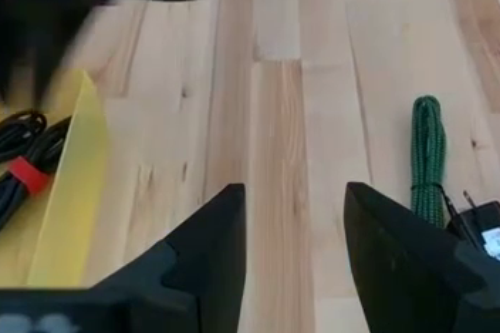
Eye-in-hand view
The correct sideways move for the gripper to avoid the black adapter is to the left.
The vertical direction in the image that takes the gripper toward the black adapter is down.
